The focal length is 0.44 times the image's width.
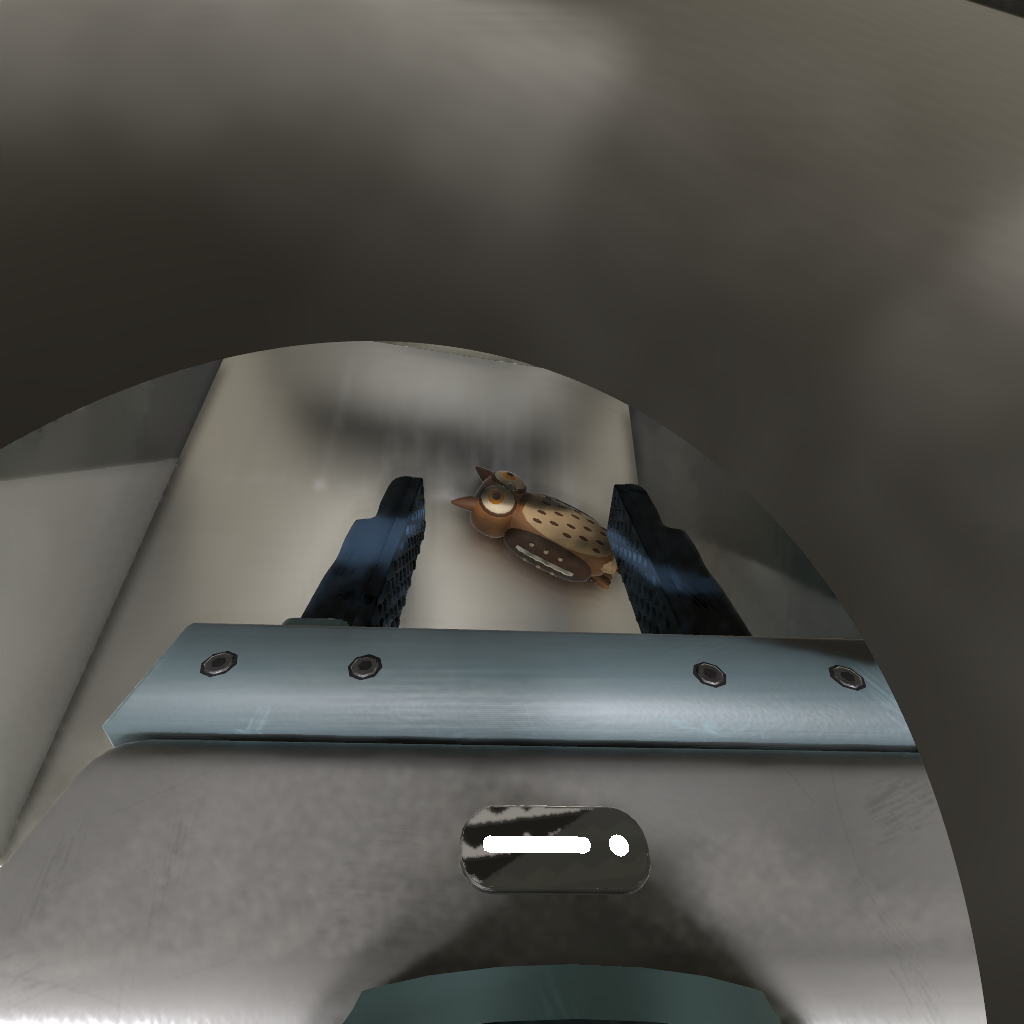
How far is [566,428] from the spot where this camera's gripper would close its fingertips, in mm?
82

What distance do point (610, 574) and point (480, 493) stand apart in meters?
0.063

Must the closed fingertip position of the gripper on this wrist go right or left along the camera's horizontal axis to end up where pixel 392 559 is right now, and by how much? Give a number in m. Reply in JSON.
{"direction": "left", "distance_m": 0.031}

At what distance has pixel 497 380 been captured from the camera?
0.239 m

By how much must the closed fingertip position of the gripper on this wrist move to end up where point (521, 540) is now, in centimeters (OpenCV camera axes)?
(0.2, 1.3, 1.7)

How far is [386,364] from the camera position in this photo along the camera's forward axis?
0.757 ft

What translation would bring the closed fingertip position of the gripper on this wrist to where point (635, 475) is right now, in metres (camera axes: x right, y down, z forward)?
(0.056, -0.015, 0.062)

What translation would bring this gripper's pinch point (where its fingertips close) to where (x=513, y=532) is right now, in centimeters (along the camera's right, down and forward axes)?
(-0.1, 1.0, 1.8)

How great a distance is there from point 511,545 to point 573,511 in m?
0.027

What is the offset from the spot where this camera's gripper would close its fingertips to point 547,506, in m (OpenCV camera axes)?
(0.012, 0.000, 0.019)

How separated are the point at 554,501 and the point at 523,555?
2.4 cm

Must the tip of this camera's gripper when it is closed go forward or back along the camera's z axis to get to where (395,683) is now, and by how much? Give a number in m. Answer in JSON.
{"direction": "back", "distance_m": 0.097}

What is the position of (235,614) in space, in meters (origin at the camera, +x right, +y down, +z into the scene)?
(-0.095, 0.035, 0.165)

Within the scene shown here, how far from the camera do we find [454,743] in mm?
61

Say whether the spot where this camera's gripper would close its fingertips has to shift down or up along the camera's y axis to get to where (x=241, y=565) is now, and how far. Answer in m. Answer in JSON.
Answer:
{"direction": "down", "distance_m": 0.021}

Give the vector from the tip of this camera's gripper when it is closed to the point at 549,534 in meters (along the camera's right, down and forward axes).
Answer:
(0.012, 0.010, 0.014)

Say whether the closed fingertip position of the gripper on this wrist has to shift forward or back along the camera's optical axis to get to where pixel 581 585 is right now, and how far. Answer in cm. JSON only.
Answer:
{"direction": "forward", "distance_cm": 3.0}

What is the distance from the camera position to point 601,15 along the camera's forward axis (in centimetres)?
4.1

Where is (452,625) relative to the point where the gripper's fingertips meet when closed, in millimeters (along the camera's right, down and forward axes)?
(-24, 44, 12)

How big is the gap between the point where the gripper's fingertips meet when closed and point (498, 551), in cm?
3.6
